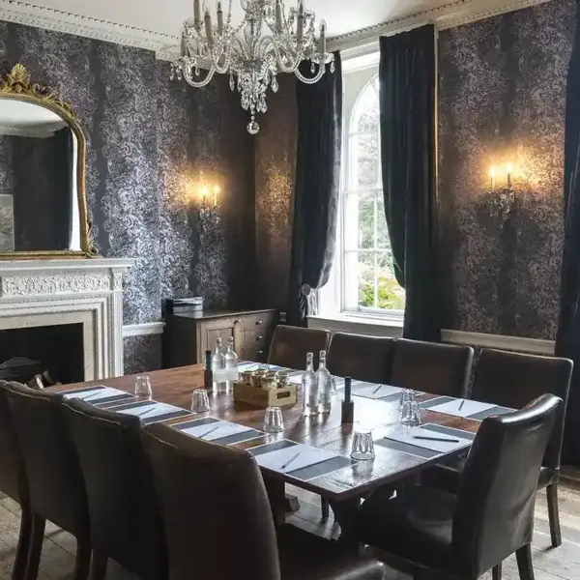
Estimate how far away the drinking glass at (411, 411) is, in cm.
273.2
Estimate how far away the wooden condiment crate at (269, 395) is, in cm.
300.4
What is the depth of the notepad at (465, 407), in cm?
298.2
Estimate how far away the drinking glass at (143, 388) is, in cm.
325.4
